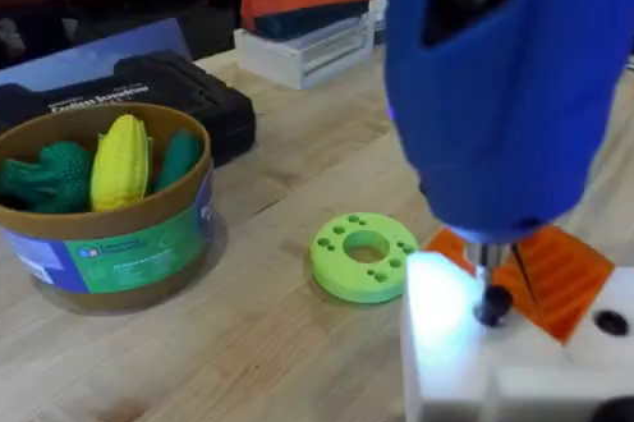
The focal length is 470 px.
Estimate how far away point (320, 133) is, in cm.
53.9
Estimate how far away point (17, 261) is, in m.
0.354
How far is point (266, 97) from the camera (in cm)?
59.4
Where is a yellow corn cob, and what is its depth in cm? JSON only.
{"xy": [122, 159], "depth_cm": 30.9}
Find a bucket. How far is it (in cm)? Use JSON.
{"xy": [115, 258], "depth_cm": 28.8}
